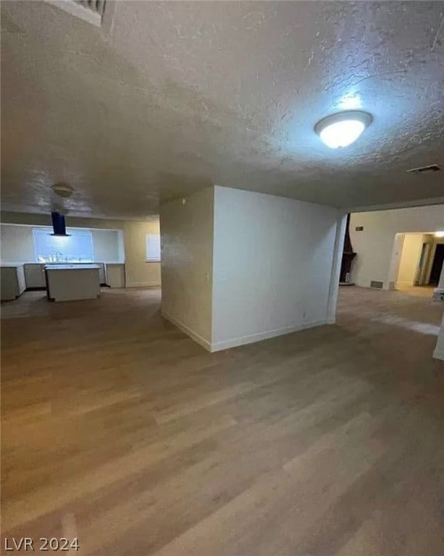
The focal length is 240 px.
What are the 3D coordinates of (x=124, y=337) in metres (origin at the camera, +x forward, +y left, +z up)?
(4.05, 1.61, -0.98)

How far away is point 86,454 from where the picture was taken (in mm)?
1807

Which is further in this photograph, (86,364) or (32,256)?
(32,256)

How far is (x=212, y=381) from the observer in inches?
110

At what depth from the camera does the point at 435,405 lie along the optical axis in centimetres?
248

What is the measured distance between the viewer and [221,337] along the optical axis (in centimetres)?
362

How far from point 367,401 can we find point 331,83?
2.75 meters

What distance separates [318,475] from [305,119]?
235 centimetres

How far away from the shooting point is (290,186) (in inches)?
125

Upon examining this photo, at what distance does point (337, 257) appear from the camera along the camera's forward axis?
4840 mm

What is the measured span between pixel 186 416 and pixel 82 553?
1.07m

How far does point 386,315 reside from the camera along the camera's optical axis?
571 centimetres

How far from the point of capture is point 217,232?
11.0 ft

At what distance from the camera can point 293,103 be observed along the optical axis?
4.42ft

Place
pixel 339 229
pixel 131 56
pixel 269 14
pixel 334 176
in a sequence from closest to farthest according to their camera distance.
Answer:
pixel 269 14, pixel 131 56, pixel 334 176, pixel 339 229

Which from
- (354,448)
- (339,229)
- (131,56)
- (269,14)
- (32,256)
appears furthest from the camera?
(32,256)

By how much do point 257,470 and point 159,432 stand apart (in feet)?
2.73

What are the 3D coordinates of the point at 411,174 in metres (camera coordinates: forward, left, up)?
(2.52, -1.95, 1.07)

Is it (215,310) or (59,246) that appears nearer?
(215,310)

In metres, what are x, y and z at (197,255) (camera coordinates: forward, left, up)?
(3.81, 0.38, 0.34)

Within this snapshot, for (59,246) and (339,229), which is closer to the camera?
(339,229)

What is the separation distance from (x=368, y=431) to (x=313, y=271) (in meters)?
2.89

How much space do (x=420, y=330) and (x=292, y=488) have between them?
4.61m
